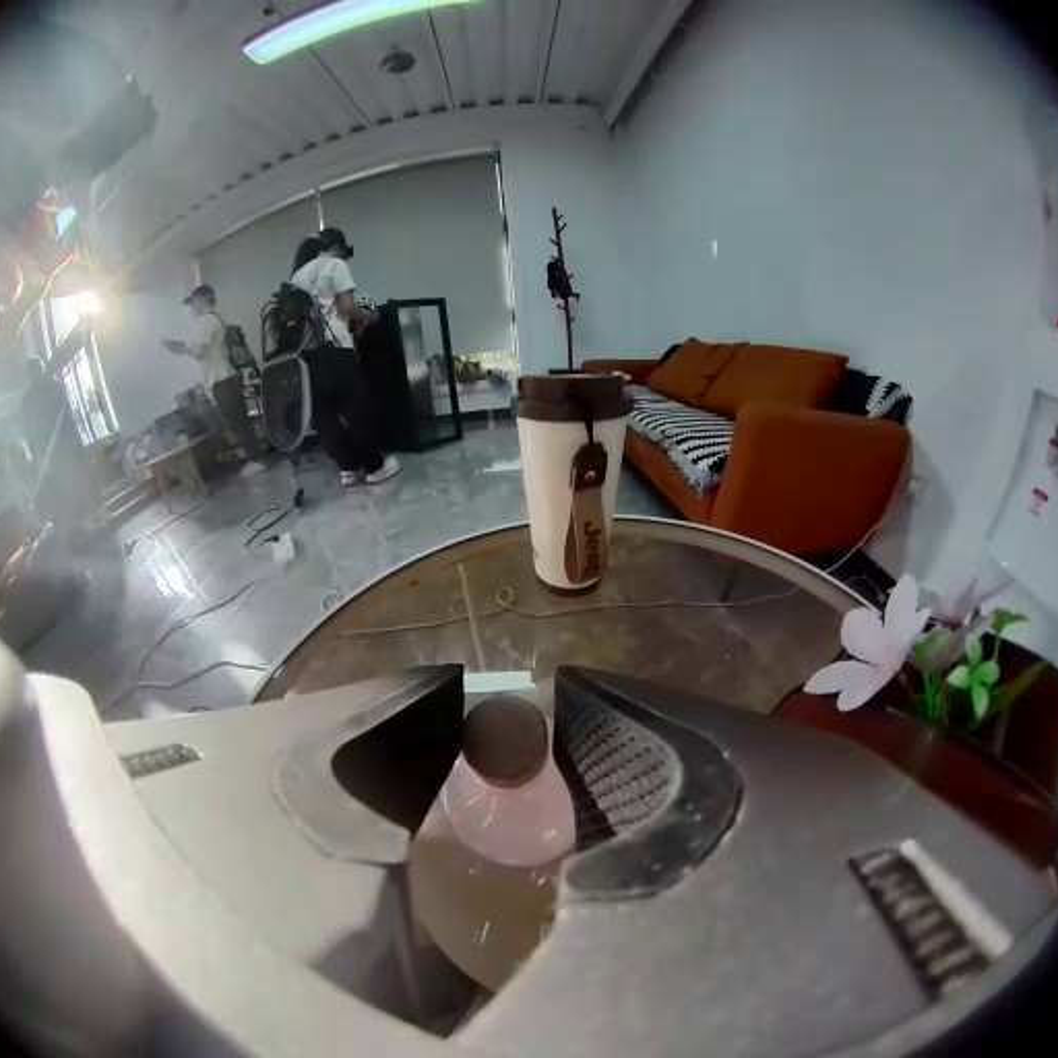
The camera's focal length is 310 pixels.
i need the depth for the tall cream tumbler
(in centimeters) Answer in JSON.

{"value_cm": 21}

Looking at the picture, what's the actual width of the tall cream tumbler (centimeters)? Answer in JSON.

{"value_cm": 7}

